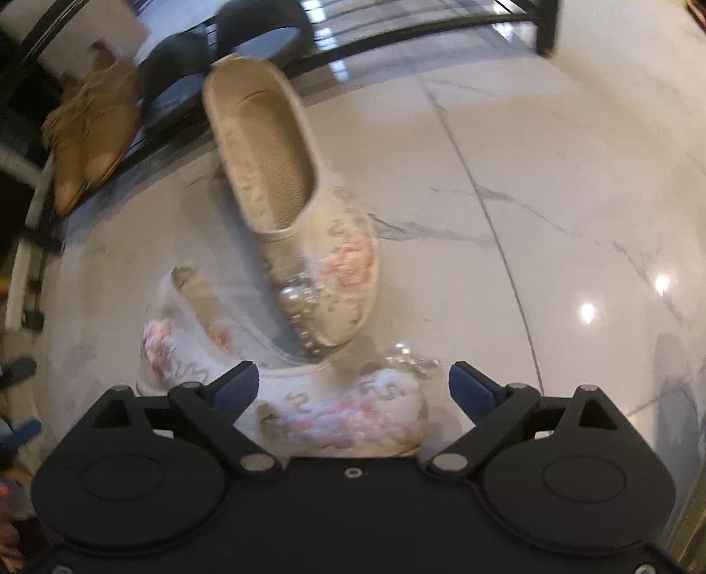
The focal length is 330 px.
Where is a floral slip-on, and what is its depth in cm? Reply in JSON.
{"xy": [317, 242], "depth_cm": 19.6}
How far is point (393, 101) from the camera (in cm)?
28.6
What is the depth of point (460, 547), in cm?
3.5
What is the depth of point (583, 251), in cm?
20.4
